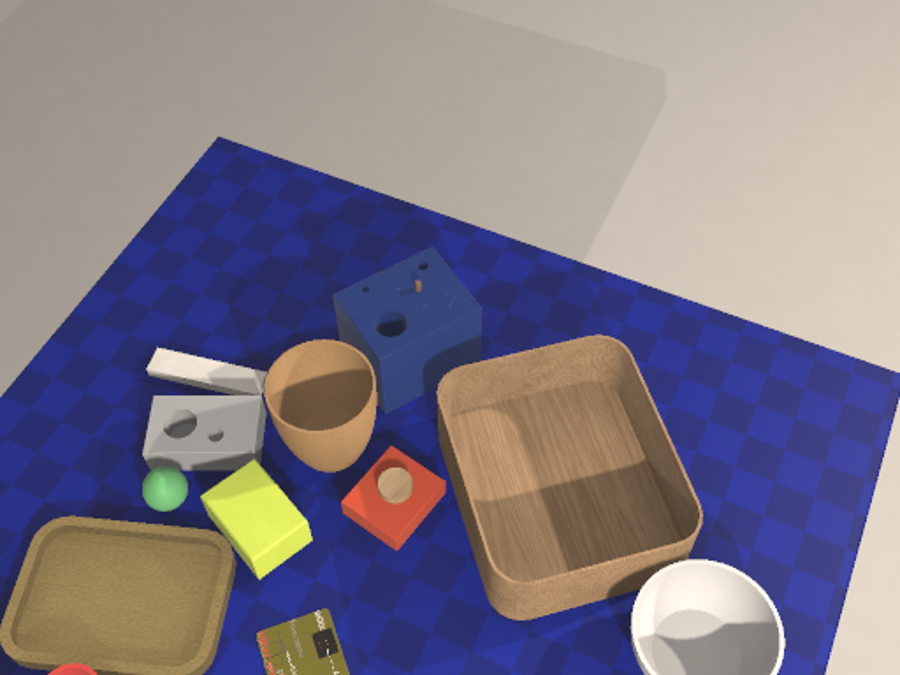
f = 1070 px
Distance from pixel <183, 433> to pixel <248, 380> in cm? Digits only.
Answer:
7
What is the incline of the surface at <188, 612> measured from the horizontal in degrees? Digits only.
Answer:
0
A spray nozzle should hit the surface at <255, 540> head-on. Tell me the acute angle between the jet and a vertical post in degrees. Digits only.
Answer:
0
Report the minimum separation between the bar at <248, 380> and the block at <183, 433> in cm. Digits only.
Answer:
1
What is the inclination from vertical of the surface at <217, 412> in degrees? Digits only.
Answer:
90
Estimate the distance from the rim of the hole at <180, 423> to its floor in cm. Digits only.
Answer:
2
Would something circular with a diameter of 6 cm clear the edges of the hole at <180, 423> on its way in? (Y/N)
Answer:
N.
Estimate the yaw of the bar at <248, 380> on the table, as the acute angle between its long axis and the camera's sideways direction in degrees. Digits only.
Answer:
15
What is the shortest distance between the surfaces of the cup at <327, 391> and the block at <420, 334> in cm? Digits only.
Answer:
1
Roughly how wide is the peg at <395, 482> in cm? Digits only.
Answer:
3
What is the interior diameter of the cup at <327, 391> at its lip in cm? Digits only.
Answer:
8
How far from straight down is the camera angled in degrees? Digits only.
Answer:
35
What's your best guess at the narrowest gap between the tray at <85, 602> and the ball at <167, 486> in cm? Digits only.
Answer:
1
